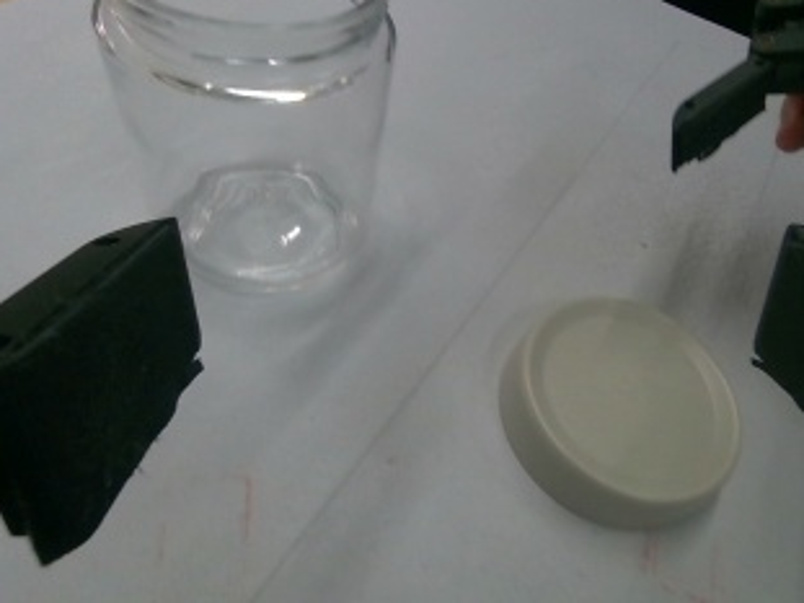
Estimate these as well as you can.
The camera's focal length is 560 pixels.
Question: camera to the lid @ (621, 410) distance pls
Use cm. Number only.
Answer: 19.3

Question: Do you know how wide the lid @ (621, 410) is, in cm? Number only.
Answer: 7.8

